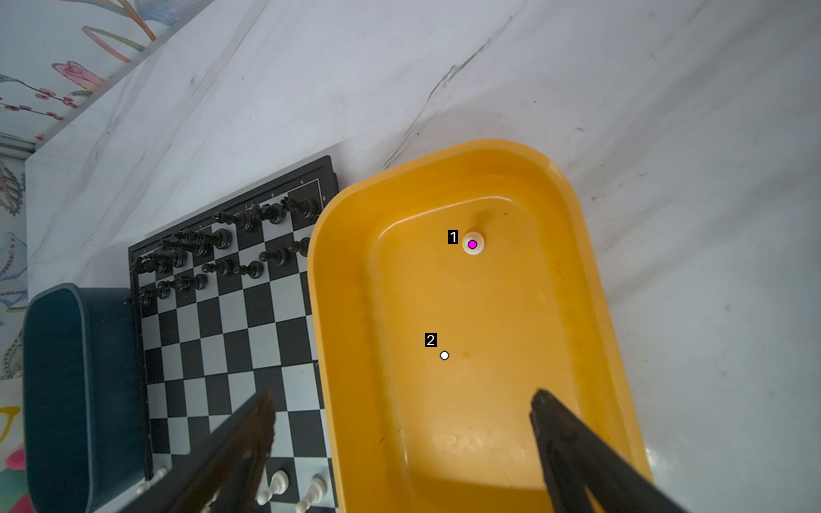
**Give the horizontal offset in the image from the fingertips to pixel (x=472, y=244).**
Looks like 53 millimetres to the right.

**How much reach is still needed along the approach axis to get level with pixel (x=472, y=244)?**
Roughly 115 millimetres ahead of the tips.

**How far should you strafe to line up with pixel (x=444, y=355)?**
Estimate: 35 millimetres to the right.

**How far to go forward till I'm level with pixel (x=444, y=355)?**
Looks like 95 millimetres.

